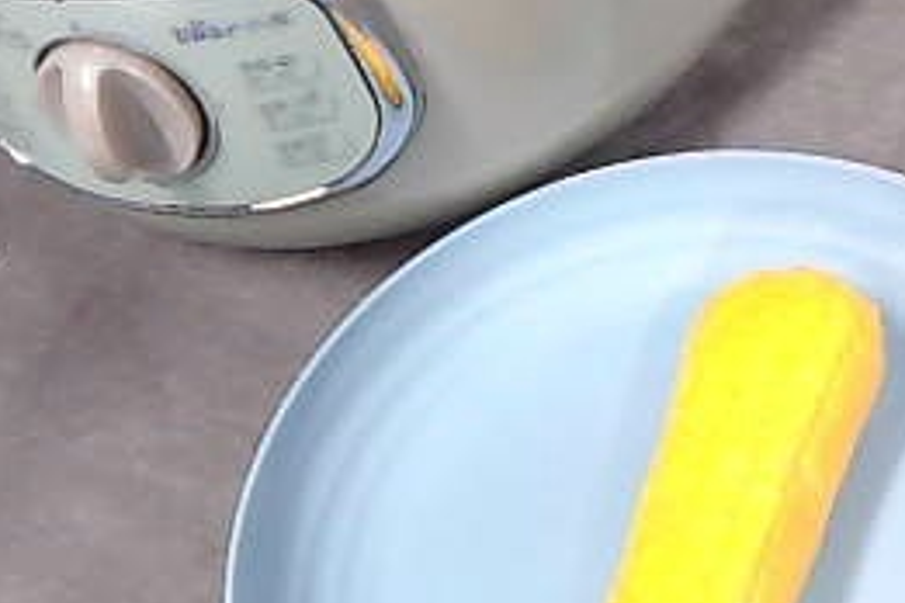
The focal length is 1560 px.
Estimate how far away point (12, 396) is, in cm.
43.5
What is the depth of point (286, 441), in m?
0.369
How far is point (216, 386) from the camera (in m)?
0.415
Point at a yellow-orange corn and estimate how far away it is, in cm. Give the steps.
Location: (774, 389)
Edges: (629, 539), (800, 595)
Size in the image = √((800 − 629)² + (595 − 539)²) = 180 px
Real size ≈ 3.8 cm
Depth = focal length × real size ÷ size in the image = 1560 × 3.8 ÷ 180 = 32.9 cm
